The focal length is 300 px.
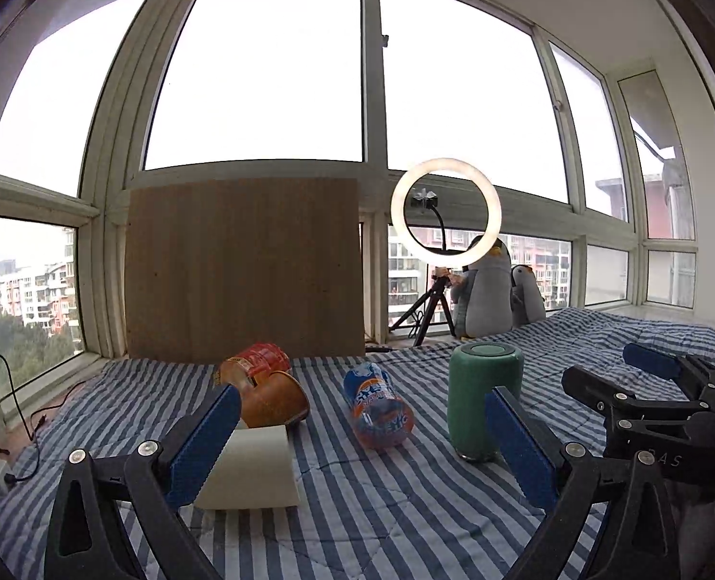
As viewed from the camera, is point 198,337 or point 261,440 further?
point 198,337

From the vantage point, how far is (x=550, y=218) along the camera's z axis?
0.995 m

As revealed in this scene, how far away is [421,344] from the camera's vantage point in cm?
76.9

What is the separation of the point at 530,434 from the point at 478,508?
0.228 meters

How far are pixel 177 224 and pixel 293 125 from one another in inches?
17.03

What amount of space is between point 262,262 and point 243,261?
0.153 ft

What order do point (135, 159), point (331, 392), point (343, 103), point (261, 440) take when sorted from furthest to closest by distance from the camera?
1. point (343, 103)
2. point (135, 159)
3. point (331, 392)
4. point (261, 440)

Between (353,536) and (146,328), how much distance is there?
0.685 meters

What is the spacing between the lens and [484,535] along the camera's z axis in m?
0.174

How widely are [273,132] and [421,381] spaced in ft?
2.492

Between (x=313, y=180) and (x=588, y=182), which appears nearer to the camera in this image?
(x=313, y=180)

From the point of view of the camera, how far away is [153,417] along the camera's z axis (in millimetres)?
357

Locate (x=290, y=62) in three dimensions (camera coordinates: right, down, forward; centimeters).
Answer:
(-21.8, -73.9, 73.1)

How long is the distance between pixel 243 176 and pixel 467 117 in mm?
810

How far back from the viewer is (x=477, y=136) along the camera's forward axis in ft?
3.036

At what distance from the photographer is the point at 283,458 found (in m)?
0.216

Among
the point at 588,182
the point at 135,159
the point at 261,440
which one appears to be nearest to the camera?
the point at 261,440

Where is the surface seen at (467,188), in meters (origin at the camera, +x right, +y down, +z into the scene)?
(0.337, -0.313, 0.828)

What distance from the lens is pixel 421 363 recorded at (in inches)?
25.52

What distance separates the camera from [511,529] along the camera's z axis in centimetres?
17.0

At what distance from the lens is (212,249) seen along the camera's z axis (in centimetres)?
64.2

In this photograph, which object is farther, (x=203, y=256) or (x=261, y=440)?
(x=203, y=256)

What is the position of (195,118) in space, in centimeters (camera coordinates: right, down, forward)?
(-48.4, -51.6, 67.8)
